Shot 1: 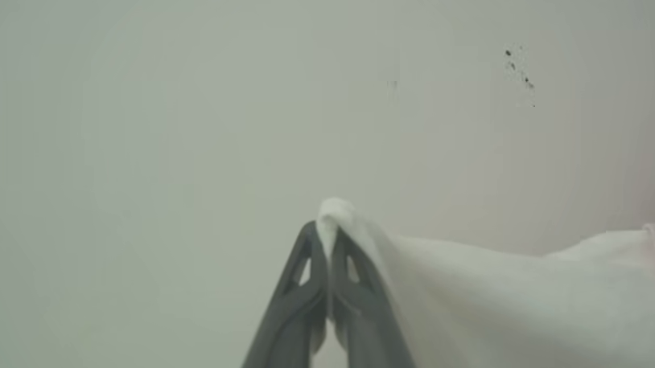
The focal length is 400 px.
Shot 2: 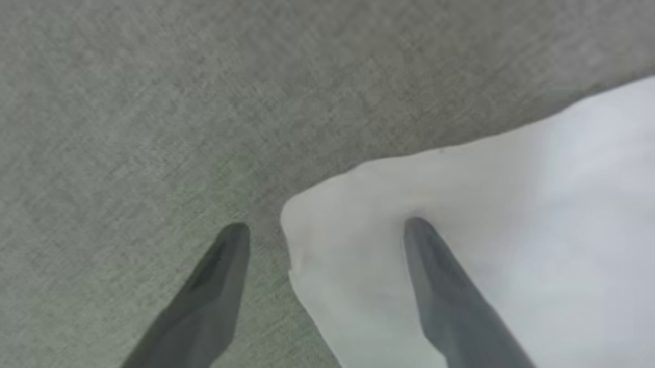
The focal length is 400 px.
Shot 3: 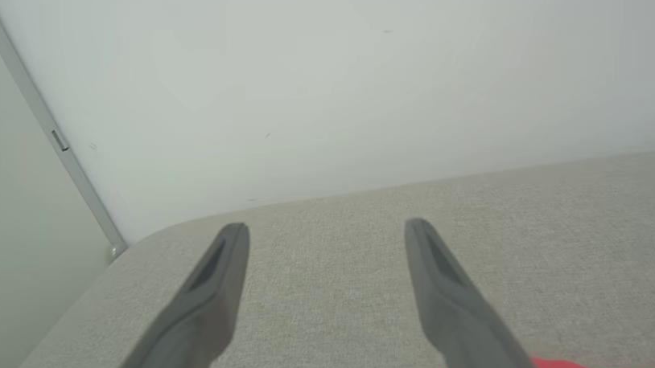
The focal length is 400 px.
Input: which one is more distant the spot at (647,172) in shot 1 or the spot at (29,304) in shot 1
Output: The spot at (29,304) in shot 1.
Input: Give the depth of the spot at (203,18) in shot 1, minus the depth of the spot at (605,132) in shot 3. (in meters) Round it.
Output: -0.23 m.
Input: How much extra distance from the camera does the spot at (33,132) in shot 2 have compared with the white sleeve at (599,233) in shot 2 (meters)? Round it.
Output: Approximately 0.02 m.
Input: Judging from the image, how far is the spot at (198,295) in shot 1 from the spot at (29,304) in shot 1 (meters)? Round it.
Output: Approximately 0.15 m.
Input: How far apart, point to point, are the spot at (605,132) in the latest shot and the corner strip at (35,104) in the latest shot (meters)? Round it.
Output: Approximately 0.89 m.
